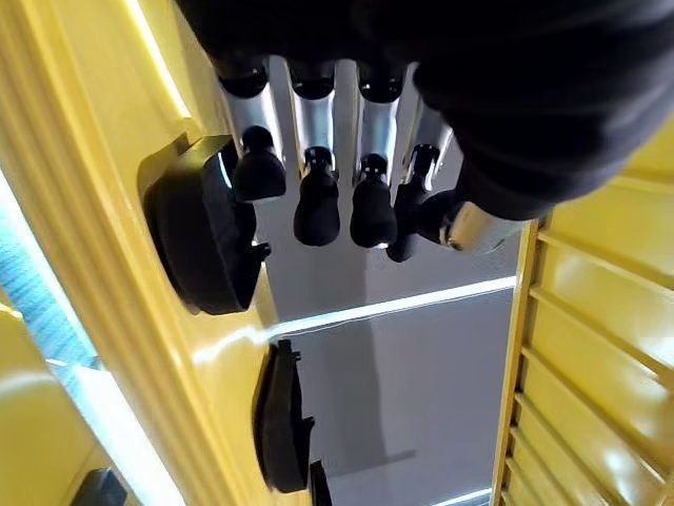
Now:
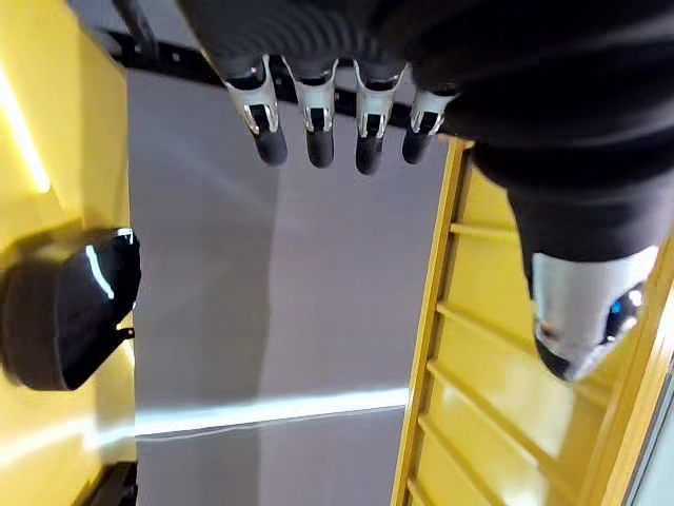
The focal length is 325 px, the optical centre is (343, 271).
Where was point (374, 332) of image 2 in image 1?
hidden
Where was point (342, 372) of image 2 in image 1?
[435, 264]
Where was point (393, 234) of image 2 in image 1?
hidden
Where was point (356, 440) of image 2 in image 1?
[457, 324]
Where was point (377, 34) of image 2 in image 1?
on the gripper
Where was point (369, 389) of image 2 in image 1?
[464, 276]
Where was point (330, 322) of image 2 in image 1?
hidden
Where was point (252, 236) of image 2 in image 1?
hidden
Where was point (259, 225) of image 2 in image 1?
hidden
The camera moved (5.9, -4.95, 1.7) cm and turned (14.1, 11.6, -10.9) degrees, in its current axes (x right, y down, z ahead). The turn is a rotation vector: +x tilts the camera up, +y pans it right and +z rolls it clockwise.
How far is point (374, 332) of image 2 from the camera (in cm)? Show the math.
Match in image 1: hidden, so can't triangulate
Depth ~ 104.1 cm
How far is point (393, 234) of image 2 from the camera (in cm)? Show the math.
Match in image 1: hidden, so can't triangulate
Depth ~ 98.3 cm
